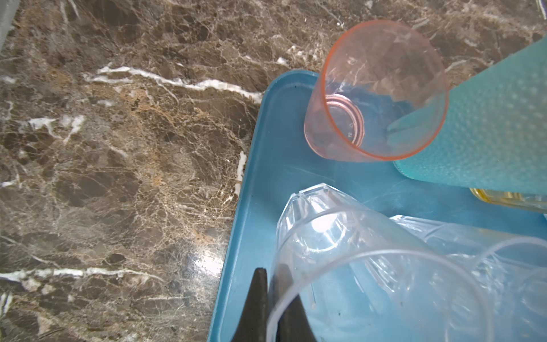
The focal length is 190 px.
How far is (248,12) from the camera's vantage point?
182mm

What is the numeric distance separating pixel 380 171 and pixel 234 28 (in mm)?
189

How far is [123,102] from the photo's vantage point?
0.17 m

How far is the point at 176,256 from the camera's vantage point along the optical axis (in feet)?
0.58

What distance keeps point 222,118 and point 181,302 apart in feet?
0.54

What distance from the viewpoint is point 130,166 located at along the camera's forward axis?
173 mm

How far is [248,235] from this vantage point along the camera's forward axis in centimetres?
17.7

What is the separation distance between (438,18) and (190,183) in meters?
0.29

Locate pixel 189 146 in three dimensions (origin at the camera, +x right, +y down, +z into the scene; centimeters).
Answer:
(-7.6, -2.1, 17.7)

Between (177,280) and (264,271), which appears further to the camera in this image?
(177,280)

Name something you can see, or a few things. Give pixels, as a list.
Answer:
- pink glass [385,88]

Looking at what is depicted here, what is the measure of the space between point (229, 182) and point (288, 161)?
58 mm

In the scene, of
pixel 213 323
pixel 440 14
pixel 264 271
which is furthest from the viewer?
pixel 440 14

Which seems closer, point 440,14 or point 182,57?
point 182,57

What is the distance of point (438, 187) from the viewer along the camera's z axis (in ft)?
0.63

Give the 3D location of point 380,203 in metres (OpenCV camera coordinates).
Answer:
(0.105, 0.029, 0.186)

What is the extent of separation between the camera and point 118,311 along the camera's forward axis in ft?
0.57

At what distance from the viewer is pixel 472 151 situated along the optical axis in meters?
0.11
